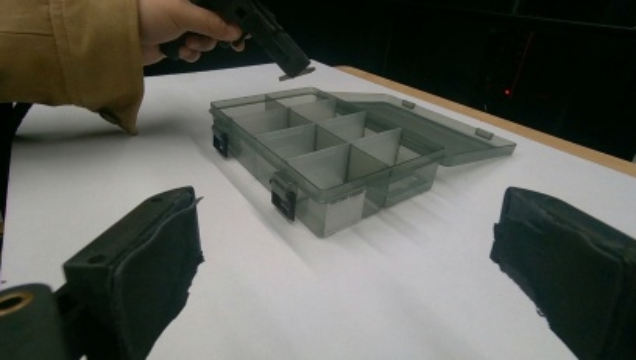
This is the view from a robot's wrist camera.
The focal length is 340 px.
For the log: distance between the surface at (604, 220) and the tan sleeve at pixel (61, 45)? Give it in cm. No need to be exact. That's roughly 48 cm.
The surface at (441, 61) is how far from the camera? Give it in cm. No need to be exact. The depth is 158 cm.
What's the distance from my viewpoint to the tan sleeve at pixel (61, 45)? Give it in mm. 293 mm, roughly.
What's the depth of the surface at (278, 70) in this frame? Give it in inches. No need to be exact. The camera is 25 in from the surface at (278, 70).
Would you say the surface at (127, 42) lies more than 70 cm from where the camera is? No
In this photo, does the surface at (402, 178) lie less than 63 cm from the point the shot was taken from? Yes
